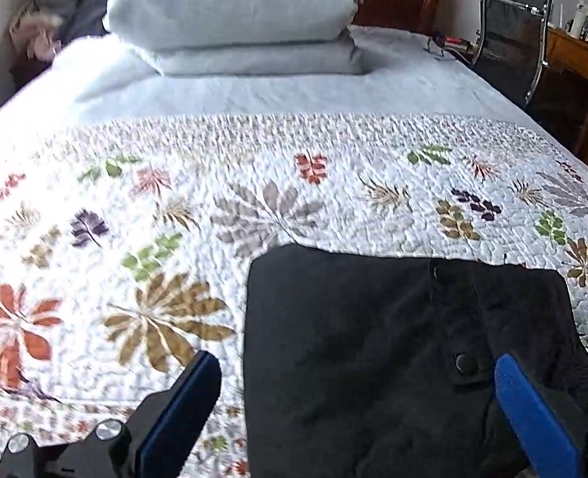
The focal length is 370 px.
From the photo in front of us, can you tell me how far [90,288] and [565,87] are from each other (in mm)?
1810

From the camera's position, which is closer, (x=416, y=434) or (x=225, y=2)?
(x=416, y=434)

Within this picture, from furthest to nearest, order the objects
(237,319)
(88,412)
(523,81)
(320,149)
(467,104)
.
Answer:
(523,81) → (467,104) → (320,149) → (237,319) → (88,412)

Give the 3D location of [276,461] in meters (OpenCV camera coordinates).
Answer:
(-0.019, 0.159, 0.230)

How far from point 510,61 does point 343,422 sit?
5.463 ft

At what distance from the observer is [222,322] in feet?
1.23

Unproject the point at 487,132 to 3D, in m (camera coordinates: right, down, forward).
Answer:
(0.461, -0.269, 0.777)

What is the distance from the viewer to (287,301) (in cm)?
31.2

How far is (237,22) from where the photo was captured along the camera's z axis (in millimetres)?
846

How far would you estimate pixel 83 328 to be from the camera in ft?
1.15

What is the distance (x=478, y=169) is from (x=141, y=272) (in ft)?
1.99

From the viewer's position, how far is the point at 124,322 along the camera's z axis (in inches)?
14.23

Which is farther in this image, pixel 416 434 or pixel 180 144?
pixel 180 144

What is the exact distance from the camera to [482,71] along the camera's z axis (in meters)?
1.46

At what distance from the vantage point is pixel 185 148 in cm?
66.3

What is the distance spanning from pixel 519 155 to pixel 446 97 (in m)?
0.34

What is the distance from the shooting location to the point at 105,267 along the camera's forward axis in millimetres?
426

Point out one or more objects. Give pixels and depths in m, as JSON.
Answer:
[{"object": "pants", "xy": [404, 378], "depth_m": 0.257}, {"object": "quilt", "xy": [117, 236], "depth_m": 0.474}]
